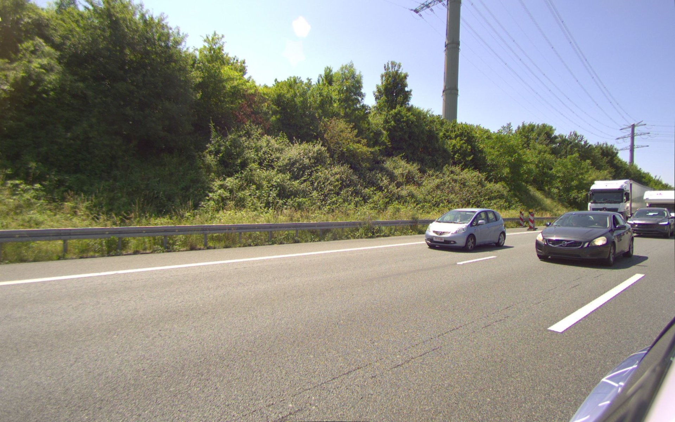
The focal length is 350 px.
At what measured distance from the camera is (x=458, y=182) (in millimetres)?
33967

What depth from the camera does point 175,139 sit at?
1828cm

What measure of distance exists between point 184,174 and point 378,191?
1323 centimetres

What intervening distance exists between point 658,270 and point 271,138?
19.7 metres

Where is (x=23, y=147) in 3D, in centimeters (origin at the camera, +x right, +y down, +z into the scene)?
(-1223, -225, 1376)

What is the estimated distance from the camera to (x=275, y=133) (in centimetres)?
2492

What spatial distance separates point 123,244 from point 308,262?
6.38 m

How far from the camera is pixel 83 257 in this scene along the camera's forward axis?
9.80 metres

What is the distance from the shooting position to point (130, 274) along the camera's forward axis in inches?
289

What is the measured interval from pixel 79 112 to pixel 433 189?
79.7 ft

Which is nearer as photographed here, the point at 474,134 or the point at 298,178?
the point at 298,178

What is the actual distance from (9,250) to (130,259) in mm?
3003

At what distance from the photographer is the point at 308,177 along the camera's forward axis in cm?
2189

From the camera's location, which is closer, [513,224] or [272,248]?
[272,248]

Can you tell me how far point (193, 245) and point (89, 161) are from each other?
7.27 meters

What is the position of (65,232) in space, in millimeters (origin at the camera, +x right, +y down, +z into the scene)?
(-7549, 707, 9866)

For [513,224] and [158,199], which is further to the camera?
[513,224]

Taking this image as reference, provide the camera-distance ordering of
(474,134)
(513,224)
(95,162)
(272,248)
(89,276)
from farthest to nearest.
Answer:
(474,134) → (513,224) → (95,162) → (272,248) → (89,276)

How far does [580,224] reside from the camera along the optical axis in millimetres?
11396

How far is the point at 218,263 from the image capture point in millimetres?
8916

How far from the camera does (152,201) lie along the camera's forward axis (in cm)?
1529

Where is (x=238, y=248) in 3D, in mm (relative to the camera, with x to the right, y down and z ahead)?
(-3274, 1381, 12143)

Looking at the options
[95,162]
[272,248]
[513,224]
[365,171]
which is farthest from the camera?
[513,224]
